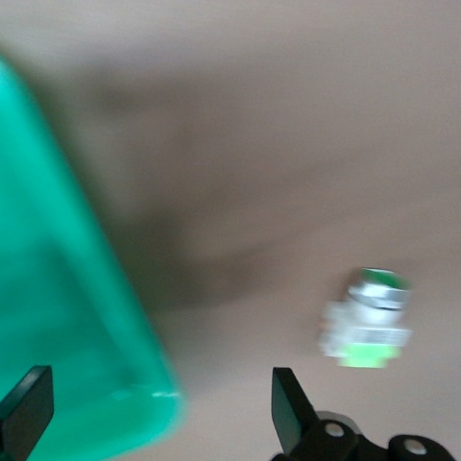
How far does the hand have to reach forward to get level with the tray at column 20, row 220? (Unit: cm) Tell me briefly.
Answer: Approximately 4.3 centimeters.
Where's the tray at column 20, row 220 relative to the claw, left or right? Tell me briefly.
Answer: Left, no doubt.
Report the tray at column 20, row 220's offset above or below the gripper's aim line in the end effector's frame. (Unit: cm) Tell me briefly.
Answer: 6.6 centimeters up in the tool frame.
